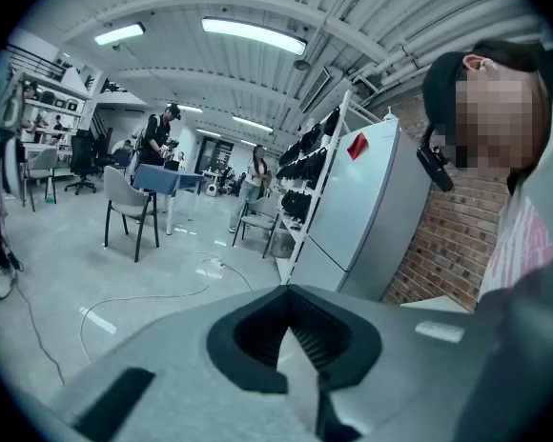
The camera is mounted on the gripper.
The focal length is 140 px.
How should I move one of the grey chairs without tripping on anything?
Lift it by its backrest and seat, and watch out for the cables lying on the floor.
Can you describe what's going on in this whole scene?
This is a wide, fisheye-like view of a bright indoor workspace with a shiny floor, chairs, a table and shelving. A tall pale refrigerator stands by a brick wall, and a person in a dark cap is close to the camera on the right. Other people are standing further back in the room, and part of a gripper fills the foreground.
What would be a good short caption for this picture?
Gripper's-eye view of a busy workshop
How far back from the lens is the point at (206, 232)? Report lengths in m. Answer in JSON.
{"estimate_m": 2.08}
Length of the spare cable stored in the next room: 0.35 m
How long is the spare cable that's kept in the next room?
0.35 m
